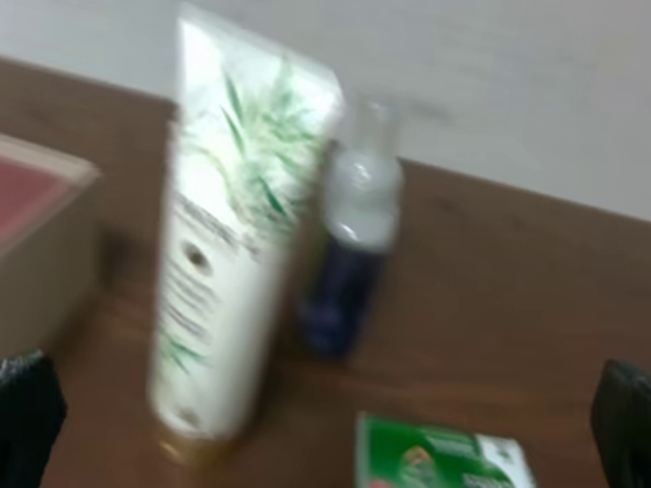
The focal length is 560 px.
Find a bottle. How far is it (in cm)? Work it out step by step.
Location: (364, 185)
Edge pixels: (324, 223), (395, 237)
Apparent size = sqrt((395 - 324)^2 + (237 - 223)^2) = 72 px
True size ≈ 4.1 cm
Distance from the camera = focal length * true size / apparent size = 560 * 4.1 / 72 = 31.9 cm
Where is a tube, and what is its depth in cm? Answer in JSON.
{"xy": [261, 98], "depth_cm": 18.6}
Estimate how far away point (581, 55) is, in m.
0.55
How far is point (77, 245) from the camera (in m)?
0.33
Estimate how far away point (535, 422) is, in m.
0.34
